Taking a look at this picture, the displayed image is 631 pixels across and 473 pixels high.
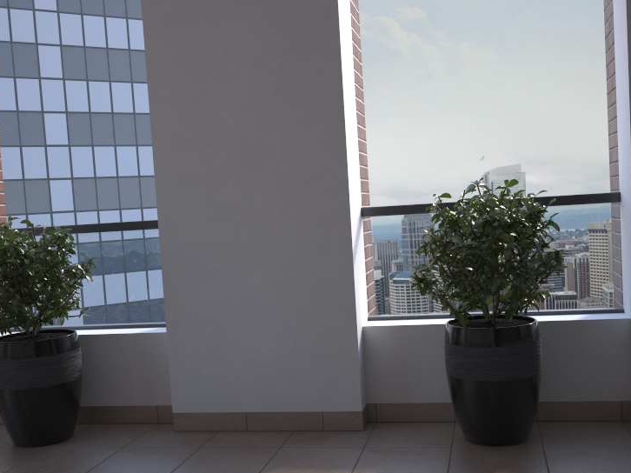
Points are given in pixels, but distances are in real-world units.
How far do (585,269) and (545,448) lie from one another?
0.98 meters

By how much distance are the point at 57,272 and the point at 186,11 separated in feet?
4.76

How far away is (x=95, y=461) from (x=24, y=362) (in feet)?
2.04

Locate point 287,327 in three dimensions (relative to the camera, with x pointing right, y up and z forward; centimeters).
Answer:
(-14, -45, 384)

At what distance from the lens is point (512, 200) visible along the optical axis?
3.36 meters

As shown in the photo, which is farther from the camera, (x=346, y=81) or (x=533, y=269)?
(x=346, y=81)

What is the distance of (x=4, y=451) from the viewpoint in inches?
152

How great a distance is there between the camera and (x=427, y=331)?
3842 mm

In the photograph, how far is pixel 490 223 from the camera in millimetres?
3152

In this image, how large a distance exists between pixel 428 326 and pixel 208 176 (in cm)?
134

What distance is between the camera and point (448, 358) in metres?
3.48

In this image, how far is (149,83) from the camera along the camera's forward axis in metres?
3.94

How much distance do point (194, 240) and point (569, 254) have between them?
190cm

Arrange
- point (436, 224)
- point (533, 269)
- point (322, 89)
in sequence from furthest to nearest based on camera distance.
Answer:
1. point (436, 224)
2. point (322, 89)
3. point (533, 269)

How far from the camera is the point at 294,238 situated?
150 inches

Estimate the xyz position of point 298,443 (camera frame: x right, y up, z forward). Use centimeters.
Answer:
(-8, -99, 365)

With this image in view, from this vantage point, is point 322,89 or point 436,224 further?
point 436,224

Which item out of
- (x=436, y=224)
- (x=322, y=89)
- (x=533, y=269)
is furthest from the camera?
(x=436, y=224)

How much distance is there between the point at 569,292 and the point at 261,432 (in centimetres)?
172

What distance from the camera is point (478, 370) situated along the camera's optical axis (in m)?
3.34

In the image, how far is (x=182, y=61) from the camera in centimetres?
390

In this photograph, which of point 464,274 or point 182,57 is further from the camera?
point 182,57

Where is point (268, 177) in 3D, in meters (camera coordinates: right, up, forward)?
(-0.23, 0.29, 3.83)
